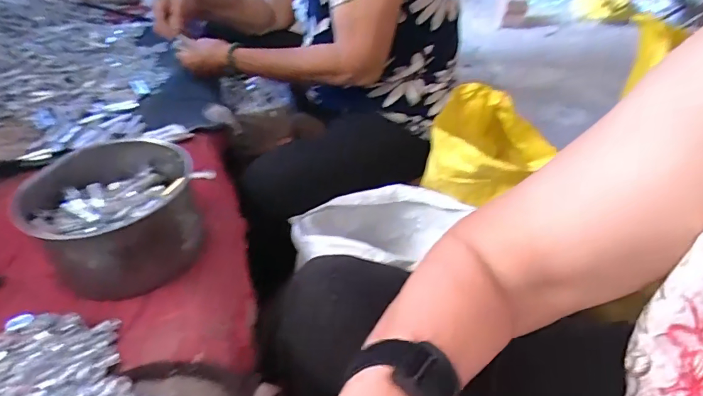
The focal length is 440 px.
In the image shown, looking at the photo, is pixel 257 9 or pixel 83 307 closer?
pixel 83 307

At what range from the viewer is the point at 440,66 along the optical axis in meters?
0.782

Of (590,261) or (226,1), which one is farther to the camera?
(226,1)

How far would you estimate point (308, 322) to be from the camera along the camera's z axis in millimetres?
349

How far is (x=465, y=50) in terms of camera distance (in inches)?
89.68

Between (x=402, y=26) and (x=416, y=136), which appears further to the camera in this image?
(x=416, y=136)

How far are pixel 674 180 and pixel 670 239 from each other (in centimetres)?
3.1

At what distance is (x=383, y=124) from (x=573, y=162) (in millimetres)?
528

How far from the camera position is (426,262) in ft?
1.000

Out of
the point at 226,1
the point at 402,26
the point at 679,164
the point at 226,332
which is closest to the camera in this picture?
the point at 679,164

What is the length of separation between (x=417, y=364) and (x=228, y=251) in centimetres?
27.3

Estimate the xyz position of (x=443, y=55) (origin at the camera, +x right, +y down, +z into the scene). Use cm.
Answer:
(16.4, -25.2, 77.5)

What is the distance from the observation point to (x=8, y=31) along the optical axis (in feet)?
2.688

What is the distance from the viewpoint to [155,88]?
734 millimetres

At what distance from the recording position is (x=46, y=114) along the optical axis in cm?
65.2

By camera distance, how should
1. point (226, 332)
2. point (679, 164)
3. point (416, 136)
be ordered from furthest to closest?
point (416, 136), point (226, 332), point (679, 164)

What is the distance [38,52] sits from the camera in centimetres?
78.6

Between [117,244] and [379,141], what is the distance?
51.7 cm

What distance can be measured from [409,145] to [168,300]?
531 mm

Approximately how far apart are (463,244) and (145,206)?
0.943ft

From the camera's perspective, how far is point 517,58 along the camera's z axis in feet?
7.264

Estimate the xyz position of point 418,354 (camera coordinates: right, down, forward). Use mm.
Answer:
(35, 82, 228)

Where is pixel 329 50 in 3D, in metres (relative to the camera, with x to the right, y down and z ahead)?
(-0.036, -0.241, 0.718)
